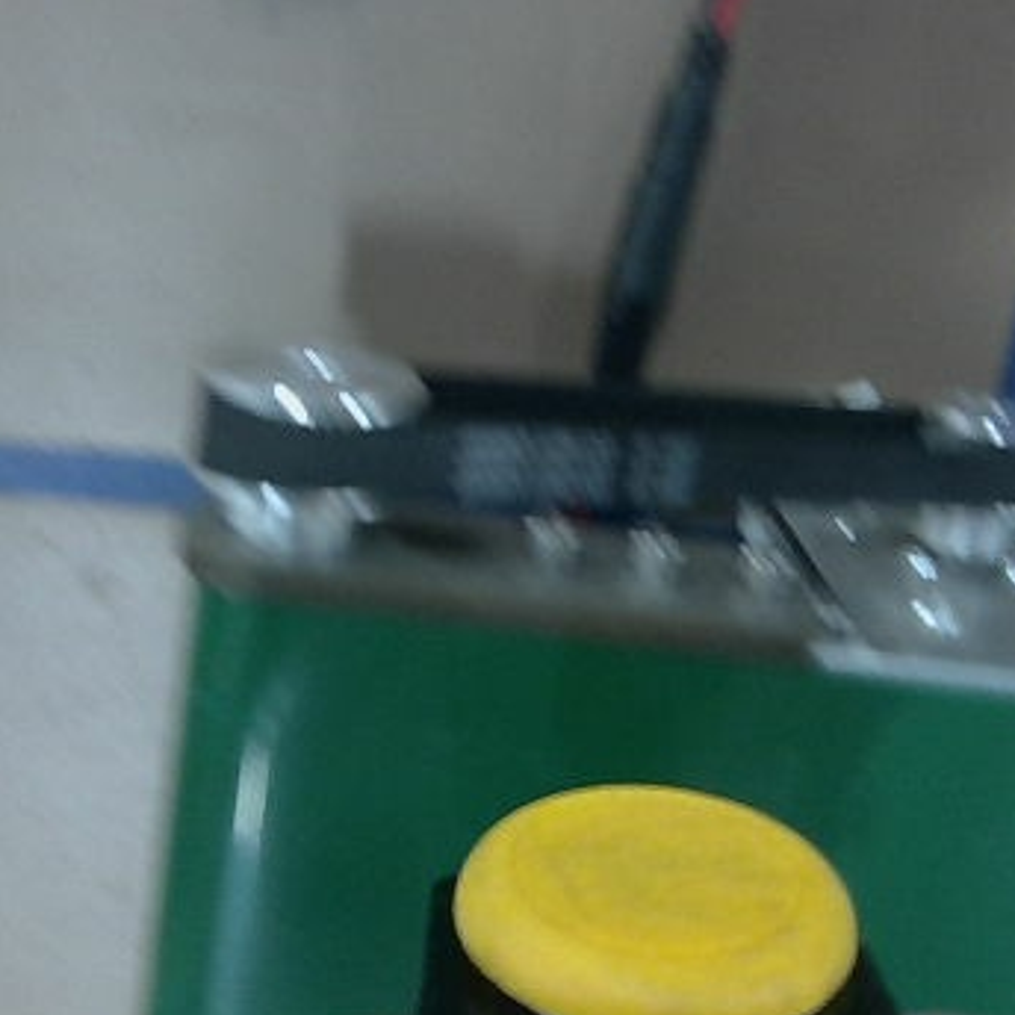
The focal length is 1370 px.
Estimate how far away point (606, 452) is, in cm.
17.6
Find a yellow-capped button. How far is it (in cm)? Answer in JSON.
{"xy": [656, 919], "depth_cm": 12.9}
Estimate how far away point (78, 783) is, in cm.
25.5
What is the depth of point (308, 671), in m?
0.171
